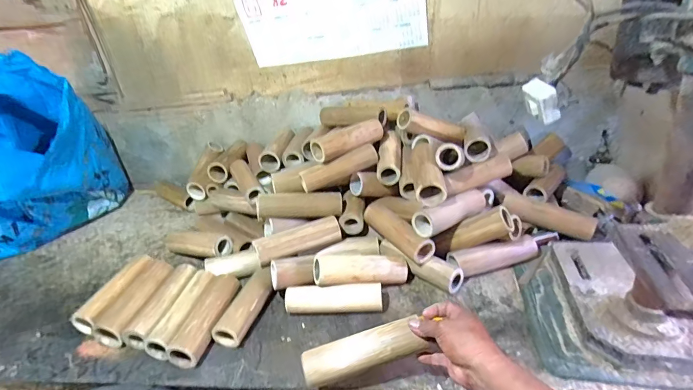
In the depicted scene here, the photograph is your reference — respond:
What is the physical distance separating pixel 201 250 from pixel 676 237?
2.727 ft

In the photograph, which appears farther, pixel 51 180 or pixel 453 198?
pixel 51 180

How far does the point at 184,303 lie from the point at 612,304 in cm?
73.4

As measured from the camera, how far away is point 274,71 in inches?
43.37

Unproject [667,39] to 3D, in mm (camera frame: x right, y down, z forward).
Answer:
(370, -179, 438)

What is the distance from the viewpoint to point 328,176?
2.753 feet

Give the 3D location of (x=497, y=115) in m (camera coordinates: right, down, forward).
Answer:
(0.417, -0.218, 1.046)

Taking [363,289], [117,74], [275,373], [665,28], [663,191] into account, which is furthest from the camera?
[117,74]

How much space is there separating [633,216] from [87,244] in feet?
3.98

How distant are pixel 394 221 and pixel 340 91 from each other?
502mm

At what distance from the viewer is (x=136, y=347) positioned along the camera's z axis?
69.3cm

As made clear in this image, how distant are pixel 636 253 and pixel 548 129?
698 millimetres

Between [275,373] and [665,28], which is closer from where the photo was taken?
[665,28]

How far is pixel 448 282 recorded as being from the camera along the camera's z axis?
72.4 centimetres

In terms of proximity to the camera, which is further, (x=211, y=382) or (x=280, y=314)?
(x=280, y=314)

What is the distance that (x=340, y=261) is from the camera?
0.72m

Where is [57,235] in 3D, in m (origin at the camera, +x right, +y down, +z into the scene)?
(-0.799, 0.113, 1.049)

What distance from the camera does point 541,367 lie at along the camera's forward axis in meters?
0.57

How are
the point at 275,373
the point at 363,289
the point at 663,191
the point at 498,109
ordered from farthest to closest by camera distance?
the point at 498,109, the point at 363,289, the point at 275,373, the point at 663,191

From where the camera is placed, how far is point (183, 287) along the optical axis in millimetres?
765

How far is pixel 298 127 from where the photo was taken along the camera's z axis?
1128mm

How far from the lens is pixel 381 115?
0.95 metres

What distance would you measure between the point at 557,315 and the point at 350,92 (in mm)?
777
